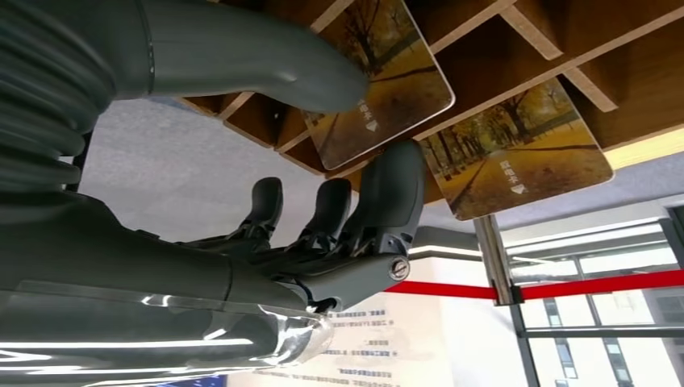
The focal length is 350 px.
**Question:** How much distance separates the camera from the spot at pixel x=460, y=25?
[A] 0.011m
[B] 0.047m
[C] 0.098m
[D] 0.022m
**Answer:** [C] 0.098m

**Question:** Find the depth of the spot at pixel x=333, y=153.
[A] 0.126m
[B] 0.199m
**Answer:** [A] 0.126m

